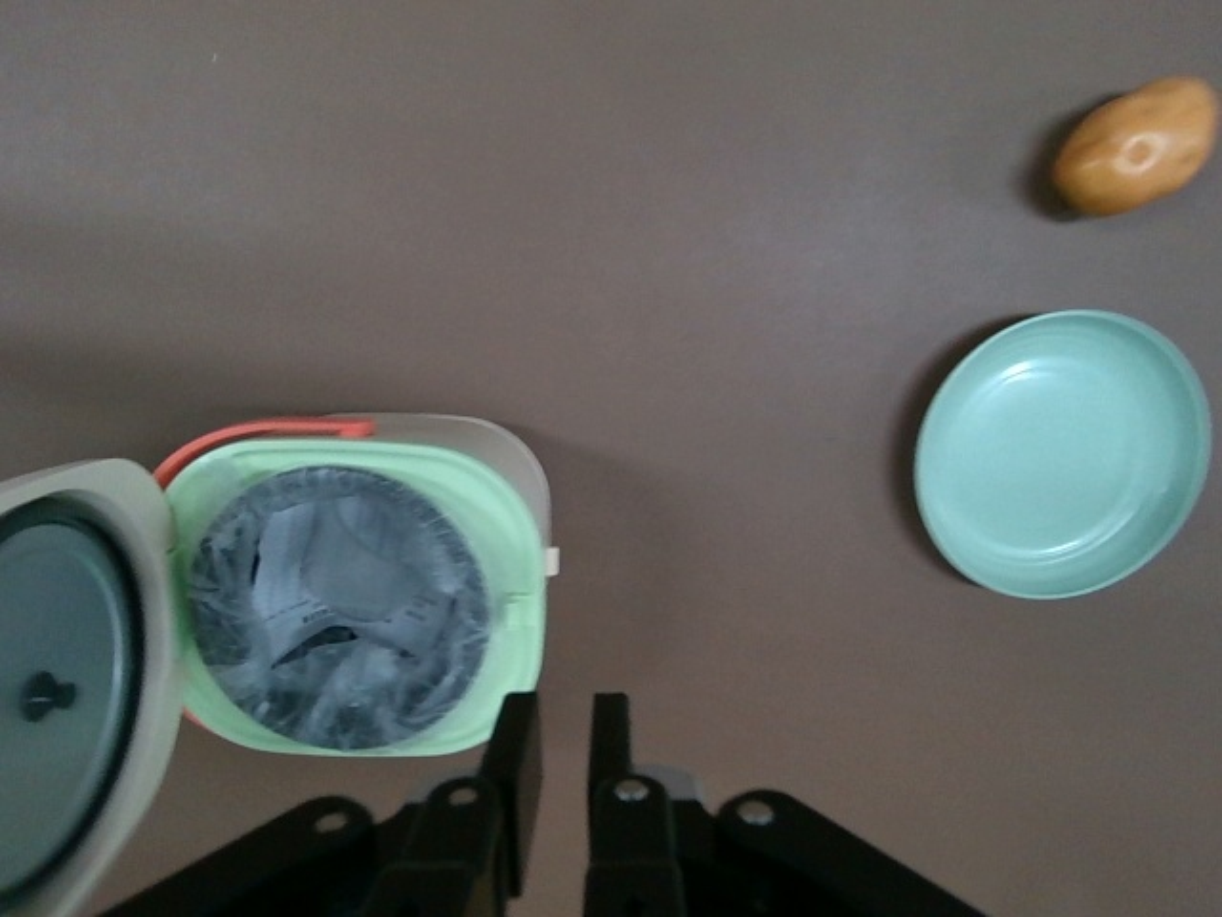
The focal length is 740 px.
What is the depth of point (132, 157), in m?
0.462
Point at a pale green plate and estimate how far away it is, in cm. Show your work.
Location: (1062, 451)
Edge pixels: (1062, 312), (1062, 598)
Apparent span = 598 - 312 = 286 px
Real span ≈ 19.9 cm
Distance = focal length · real span / apparent span = 740 · 19.9 / 286 = 51.5 cm
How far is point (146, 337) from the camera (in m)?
0.482
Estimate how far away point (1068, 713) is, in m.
0.553
